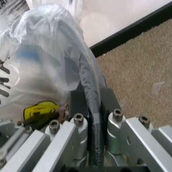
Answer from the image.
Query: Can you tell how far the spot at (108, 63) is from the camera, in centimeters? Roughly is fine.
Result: Looks like 47 cm.
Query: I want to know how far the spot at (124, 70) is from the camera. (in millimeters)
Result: Somewhere near 438 mm.
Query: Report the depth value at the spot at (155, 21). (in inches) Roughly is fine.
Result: 17 in.
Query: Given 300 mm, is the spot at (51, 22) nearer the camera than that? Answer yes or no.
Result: yes
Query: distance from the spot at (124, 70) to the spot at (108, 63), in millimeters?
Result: roughly 64 mm
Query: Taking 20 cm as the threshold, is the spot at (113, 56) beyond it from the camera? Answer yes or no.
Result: yes
